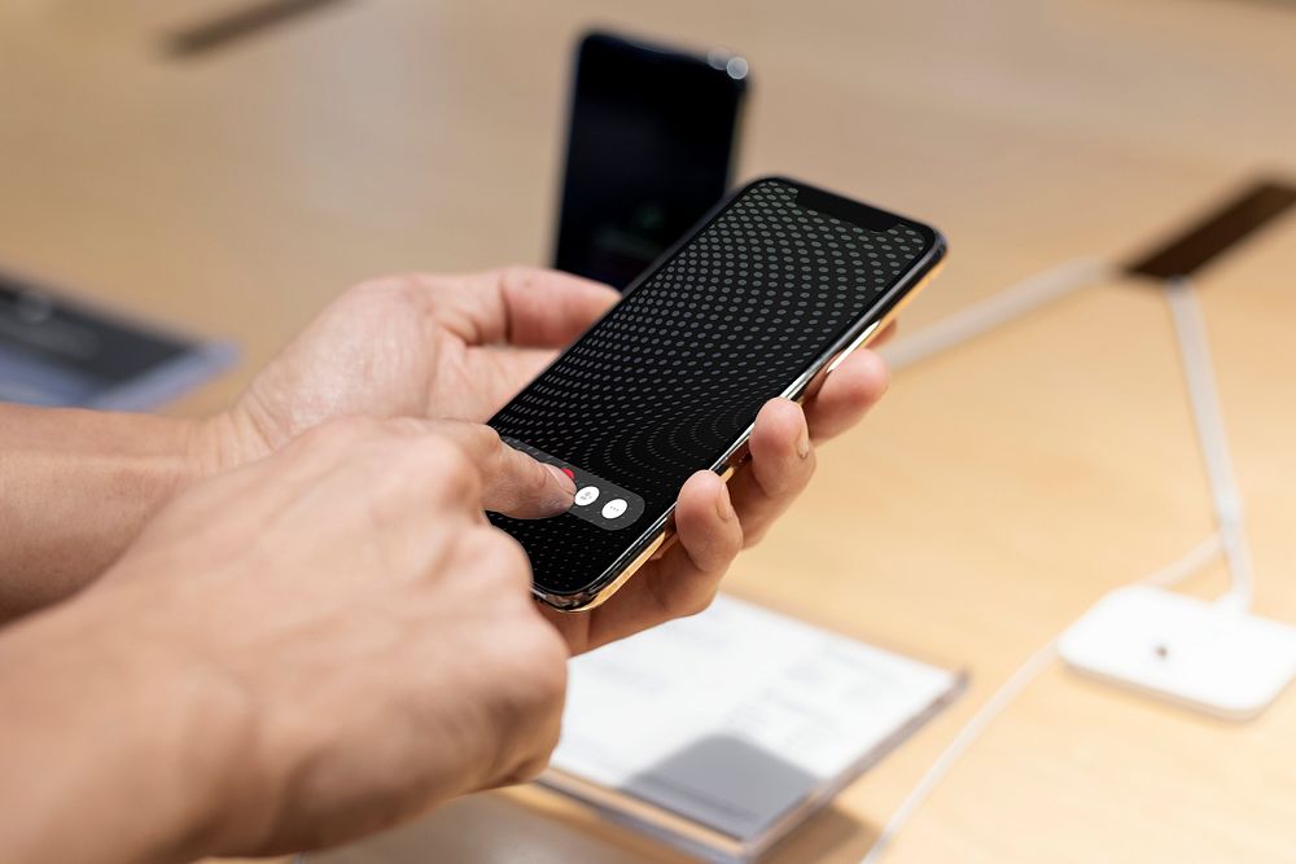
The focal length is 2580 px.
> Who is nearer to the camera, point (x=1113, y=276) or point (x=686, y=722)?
point (x=686, y=722)
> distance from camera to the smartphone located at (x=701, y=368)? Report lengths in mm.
658
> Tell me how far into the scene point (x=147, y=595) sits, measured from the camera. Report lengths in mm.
521
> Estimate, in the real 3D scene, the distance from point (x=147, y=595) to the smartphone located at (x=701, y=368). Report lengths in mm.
185
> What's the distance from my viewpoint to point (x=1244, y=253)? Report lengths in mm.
955
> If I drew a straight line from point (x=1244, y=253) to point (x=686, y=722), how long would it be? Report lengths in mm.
381
